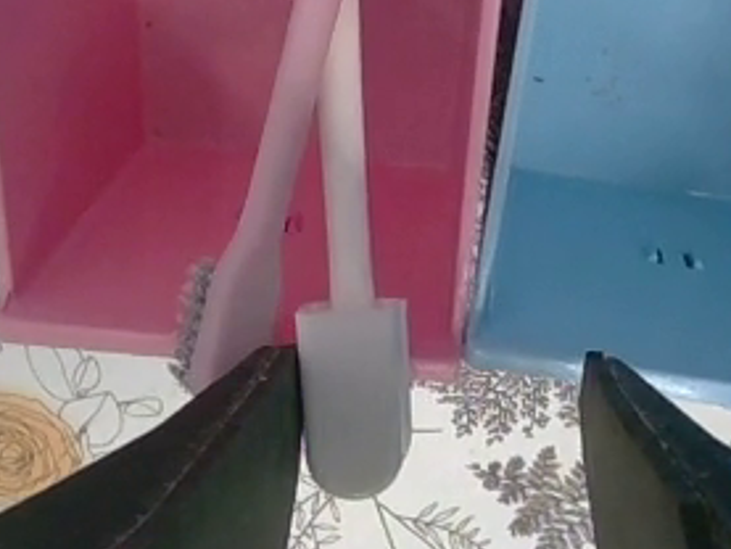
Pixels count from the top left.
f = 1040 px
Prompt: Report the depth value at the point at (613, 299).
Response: Depth: 17.4 cm.

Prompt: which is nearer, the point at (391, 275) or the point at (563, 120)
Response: It looks like the point at (391, 275) is nearer.

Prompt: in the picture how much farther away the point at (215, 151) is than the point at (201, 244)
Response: About 3.4 cm.

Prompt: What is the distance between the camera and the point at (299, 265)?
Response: It's about 17.6 cm away.

